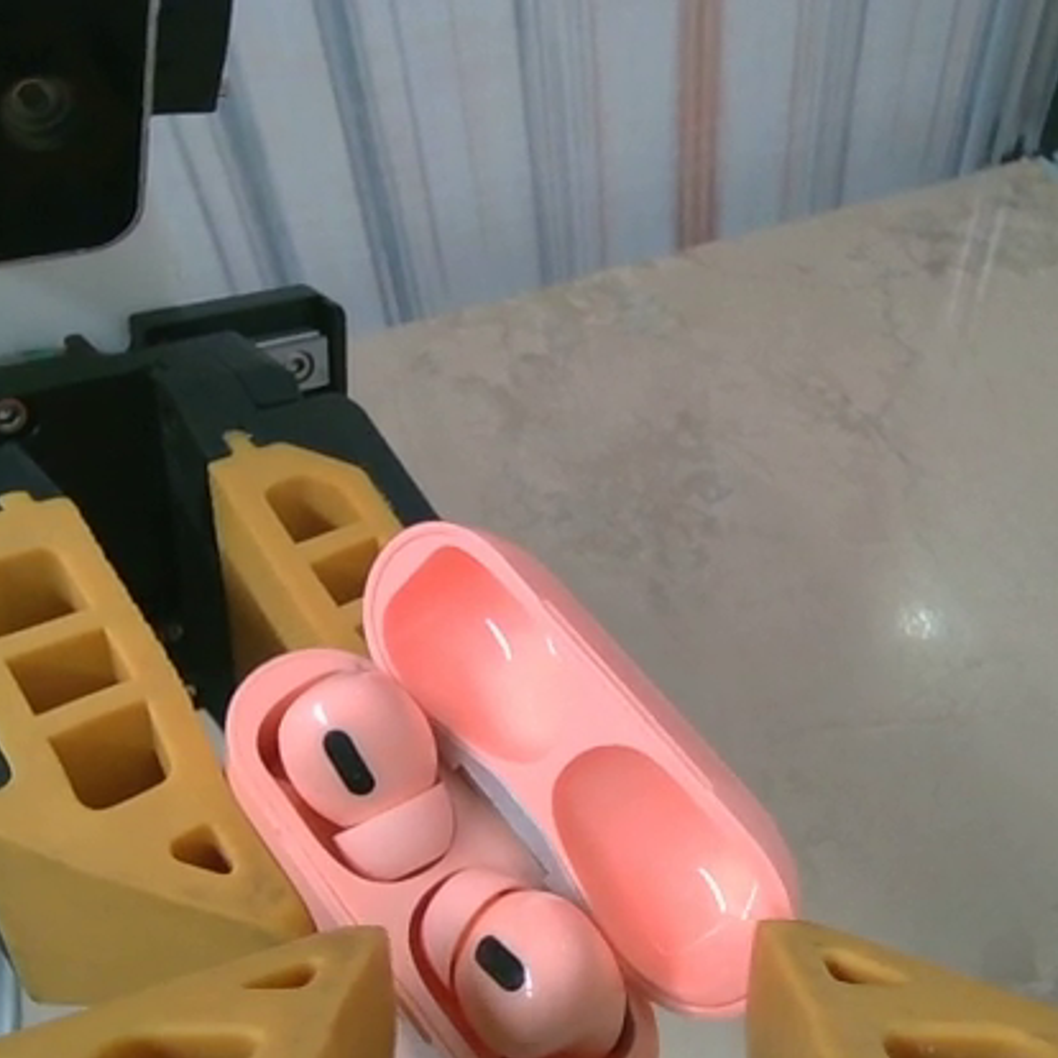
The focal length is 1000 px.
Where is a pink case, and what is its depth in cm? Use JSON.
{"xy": [612, 819], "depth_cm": 10.3}
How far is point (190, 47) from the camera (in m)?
0.124
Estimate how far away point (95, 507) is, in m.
0.148
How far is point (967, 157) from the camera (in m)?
0.769
